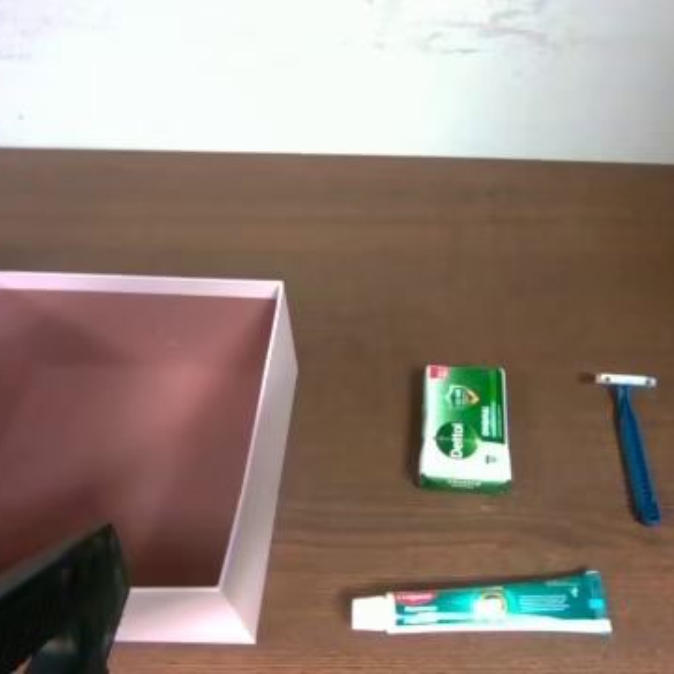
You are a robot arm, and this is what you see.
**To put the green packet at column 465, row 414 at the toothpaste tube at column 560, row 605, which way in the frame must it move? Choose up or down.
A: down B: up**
A

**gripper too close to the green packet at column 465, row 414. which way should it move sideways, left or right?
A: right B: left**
B

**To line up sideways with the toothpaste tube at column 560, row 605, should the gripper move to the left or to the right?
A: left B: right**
B

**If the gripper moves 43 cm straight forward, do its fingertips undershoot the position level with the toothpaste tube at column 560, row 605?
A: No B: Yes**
A

